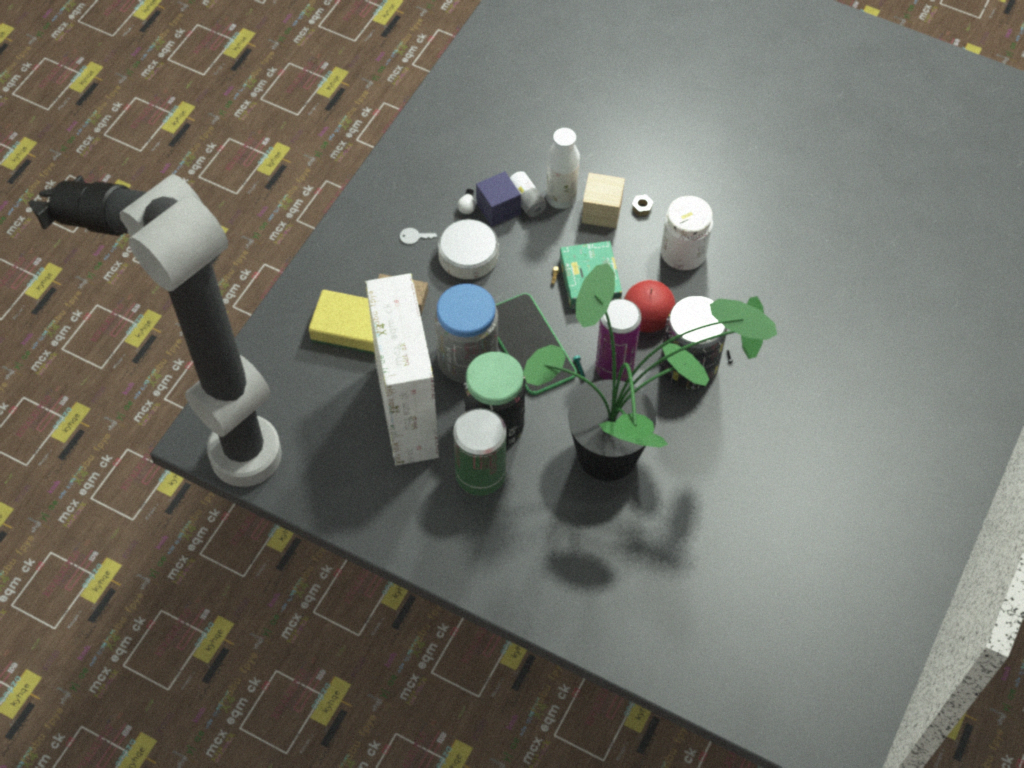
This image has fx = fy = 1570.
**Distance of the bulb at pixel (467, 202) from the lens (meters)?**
2.27

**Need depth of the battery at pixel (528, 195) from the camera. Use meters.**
2.27

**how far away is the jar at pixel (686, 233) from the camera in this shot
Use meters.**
2.17

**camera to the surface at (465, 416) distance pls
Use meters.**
1.98

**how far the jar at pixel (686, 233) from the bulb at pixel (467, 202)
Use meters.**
0.33

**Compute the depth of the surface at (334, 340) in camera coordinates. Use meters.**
2.16

